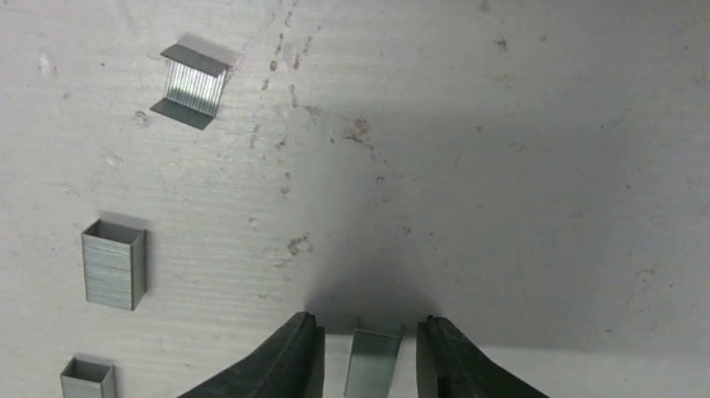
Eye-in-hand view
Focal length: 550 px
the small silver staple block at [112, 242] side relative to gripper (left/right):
left
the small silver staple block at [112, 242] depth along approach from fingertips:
0.5 cm
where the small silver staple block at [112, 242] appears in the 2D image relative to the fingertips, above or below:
above
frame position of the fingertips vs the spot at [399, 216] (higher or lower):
lower
